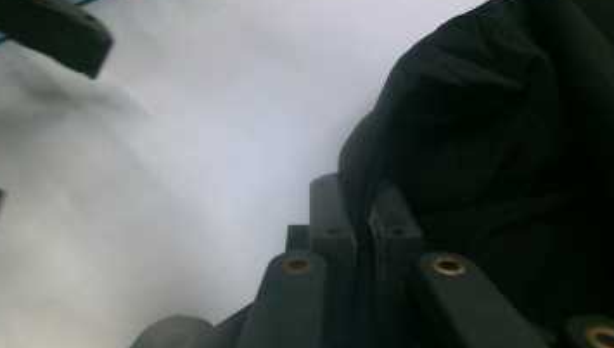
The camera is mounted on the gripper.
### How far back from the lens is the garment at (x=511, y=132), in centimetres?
Looks like 14.1 cm.

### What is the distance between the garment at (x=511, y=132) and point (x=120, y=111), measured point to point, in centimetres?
Around 16.2 cm.

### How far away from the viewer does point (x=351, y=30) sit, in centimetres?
It's about 18.1 cm away.

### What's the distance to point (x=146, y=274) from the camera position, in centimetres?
That's 12.4 cm.

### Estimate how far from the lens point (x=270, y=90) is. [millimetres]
164 mm.

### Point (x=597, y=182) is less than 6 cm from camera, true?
No

